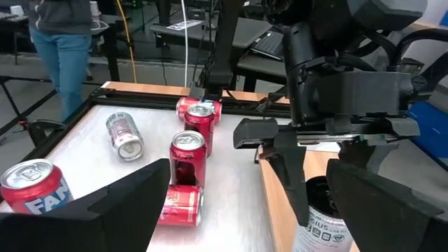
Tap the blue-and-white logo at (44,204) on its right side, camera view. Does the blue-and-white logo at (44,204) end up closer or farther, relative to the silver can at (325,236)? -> farther
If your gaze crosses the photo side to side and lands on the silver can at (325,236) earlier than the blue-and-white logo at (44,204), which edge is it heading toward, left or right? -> left
